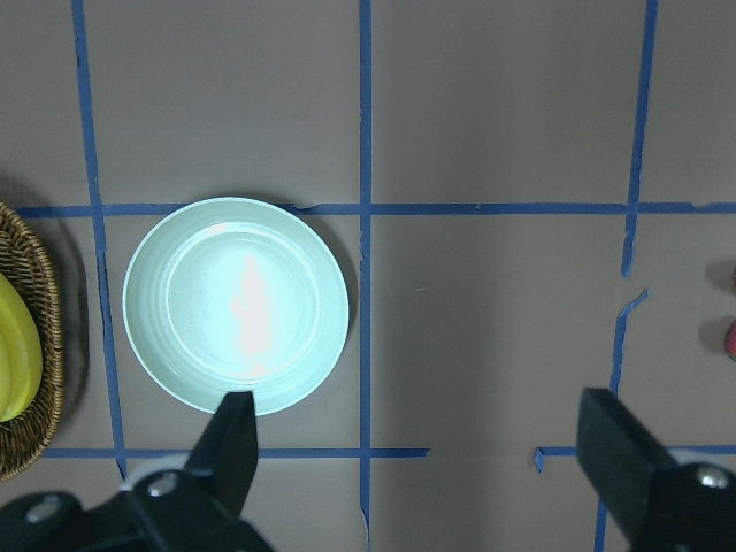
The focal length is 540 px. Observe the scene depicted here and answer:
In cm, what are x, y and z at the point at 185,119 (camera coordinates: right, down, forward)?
(-16.3, -13.2, 45.7)

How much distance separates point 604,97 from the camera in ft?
1.497

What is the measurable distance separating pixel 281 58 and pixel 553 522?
0.508 m

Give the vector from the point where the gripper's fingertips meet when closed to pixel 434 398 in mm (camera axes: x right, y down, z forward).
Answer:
(42, 79, 350)

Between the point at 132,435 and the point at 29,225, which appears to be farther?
the point at 132,435

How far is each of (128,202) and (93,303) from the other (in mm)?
99

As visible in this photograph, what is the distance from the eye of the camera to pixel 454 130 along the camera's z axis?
0.461 metres

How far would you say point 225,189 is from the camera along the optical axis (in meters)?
0.469

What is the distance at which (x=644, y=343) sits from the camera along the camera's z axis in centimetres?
50.1

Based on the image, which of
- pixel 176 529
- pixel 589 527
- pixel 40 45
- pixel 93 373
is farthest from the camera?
pixel 589 527

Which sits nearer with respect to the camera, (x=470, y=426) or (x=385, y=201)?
(x=385, y=201)

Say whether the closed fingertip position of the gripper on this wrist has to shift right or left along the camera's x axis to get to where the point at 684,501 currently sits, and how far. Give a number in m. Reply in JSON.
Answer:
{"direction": "right", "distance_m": 0.043}

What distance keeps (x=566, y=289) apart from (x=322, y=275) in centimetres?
22.0

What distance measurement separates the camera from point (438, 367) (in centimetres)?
50.3

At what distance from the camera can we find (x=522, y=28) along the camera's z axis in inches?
17.52

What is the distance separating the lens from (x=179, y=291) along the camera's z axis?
47.8cm

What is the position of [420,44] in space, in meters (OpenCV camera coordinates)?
(0.036, -0.191, 0.447)

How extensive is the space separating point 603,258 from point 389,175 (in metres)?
0.206

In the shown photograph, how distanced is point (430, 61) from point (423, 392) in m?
0.295

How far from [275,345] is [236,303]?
0.171 feet

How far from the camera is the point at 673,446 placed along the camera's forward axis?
52.2 cm

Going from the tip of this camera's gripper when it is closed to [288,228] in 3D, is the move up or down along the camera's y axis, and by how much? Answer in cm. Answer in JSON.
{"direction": "up", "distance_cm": 7.8}

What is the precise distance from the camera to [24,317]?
18.00 inches

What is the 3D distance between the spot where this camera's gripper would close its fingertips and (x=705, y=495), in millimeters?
79

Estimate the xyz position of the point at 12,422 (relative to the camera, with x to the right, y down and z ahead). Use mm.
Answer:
(-337, 138, 495)

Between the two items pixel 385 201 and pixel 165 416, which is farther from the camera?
pixel 165 416

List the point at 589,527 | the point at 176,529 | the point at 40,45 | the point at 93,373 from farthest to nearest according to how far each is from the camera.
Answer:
the point at 589,527 > the point at 93,373 > the point at 40,45 > the point at 176,529
